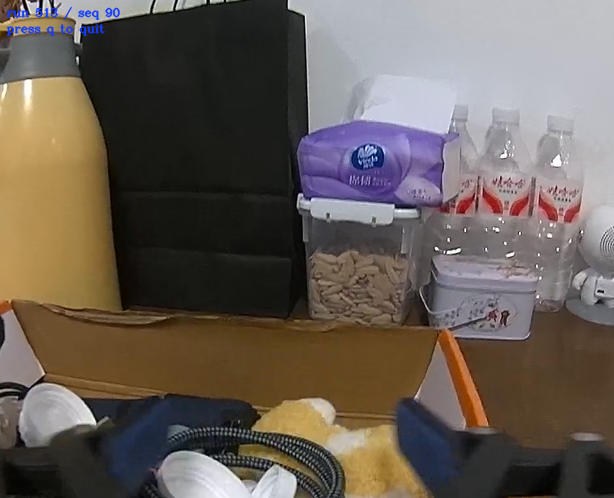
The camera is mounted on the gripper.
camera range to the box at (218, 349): 31.7 cm
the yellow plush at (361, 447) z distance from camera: 20.0 cm
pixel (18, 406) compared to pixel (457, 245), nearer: pixel (18, 406)
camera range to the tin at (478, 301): 44.1 cm
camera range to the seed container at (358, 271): 45.3 cm
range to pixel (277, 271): 48.6 cm
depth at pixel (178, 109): 47.5 cm
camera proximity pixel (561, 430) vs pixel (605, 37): pixel (561, 430)
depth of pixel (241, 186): 47.7 cm
